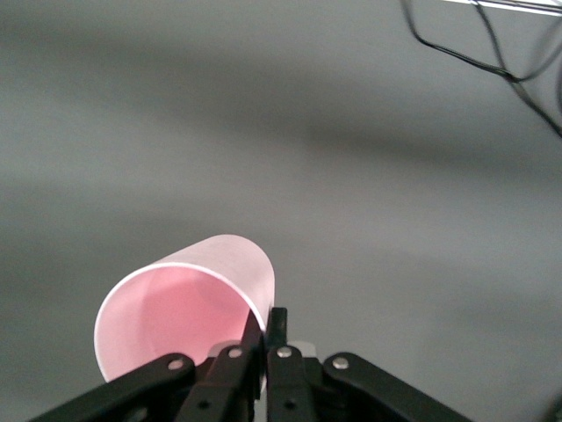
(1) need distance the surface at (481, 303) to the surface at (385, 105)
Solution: approximately 298mm
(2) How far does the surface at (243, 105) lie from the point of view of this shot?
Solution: approximately 431mm
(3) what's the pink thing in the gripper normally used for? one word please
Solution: drinking
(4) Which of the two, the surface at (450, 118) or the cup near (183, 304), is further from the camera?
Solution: the surface at (450, 118)
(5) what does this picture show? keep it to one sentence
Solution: a black gripper is holding a pink cup by its rim against a plain grey background, with some dark cables at the top right.
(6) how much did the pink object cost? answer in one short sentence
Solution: i can't tell its price from the photo.
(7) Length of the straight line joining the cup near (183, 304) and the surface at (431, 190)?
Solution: approximately 359mm
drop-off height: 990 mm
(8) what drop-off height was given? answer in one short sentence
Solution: the drop-off height is 990 mm.
